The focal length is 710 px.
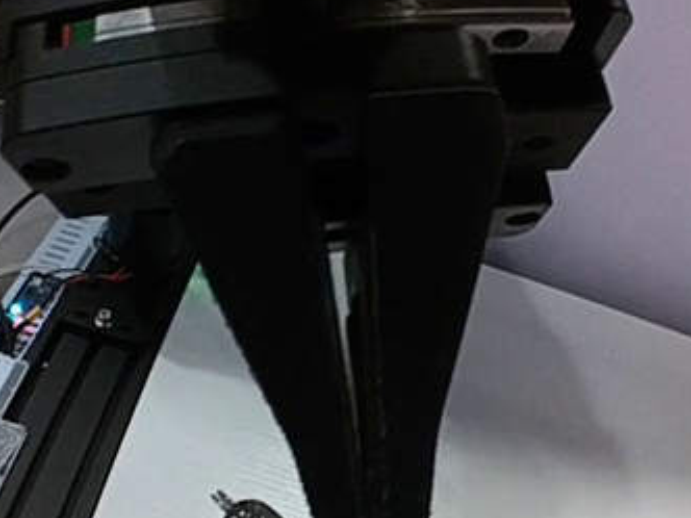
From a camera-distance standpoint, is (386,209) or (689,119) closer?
(386,209)

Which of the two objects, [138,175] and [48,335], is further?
[48,335]

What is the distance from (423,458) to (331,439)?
0.042ft

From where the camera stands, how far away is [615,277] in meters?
0.78

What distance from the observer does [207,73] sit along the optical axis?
9.2cm

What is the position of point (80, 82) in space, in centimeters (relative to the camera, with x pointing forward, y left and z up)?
(9.2, 3.6, 2.5)

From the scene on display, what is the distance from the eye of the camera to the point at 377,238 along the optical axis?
0.300 feet

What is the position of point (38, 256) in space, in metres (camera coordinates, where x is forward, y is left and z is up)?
(0.544, 0.249, 0.005)

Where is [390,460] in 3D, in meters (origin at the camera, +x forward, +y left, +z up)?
(0.093, -0.006, -0.027)

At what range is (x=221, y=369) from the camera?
0.51 meters

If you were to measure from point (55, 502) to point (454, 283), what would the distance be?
14.68 inches

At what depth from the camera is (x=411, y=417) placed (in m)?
0.09

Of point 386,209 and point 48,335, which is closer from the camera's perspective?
point 386,209

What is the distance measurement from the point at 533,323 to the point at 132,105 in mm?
634

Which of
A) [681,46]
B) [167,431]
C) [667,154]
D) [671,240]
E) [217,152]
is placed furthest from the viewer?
[671,240]

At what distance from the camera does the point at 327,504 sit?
3.68 inches

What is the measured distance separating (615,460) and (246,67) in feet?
1.84

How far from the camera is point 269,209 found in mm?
90

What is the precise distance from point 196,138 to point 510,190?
7.2 centimetres

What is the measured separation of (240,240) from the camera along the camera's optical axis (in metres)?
0.09

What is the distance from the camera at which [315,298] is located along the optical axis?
0.300 ft

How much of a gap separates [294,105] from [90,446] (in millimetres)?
393

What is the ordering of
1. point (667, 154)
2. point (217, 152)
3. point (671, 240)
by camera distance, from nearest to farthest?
point (217, 152) → point (667, 154) → point (671, 240)
